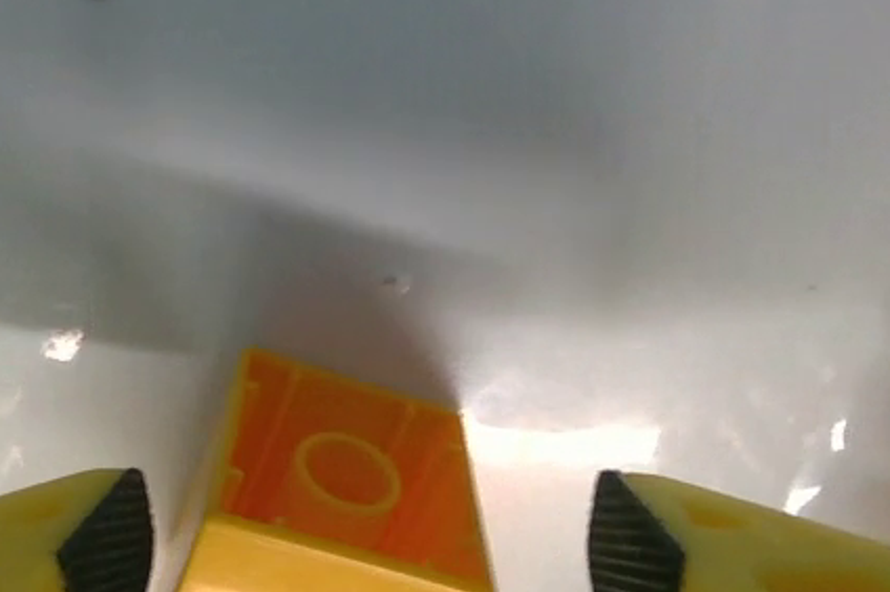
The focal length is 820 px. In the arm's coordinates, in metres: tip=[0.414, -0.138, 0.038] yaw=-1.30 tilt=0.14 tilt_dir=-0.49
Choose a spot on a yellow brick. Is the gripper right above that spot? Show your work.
Yellow brick: at (349, 477)
Spot straight below the gripper: (369, 513)
Offset right in the image ≈ -0.002 m
Offset up in the image ≈ 0.003 m
Image right, in the arm's axes = (cos(yaw), sin(yaw)) = (cos(-1.30), sin(-1.30)) = (0.267, -0.964)
Image up, in the arm's axes = (-sin(yaw), cos(yaw)) = (0.964, 0.267)
Move = offset right × image right + offset up × image up = -0.002 × (0.267, -0.964) + 0.003 × (0.964, 0.267) = (0.002, 0.003) m
New position = tip + move = (0.414, -0.138) + (0.002, 0.003) = (0.416, -0.135) m
Distance to move = √(0.002² + 0.003²) = 0.004 m
Lined up (within 0.02 m)? 0.004 < 0.02, so yes
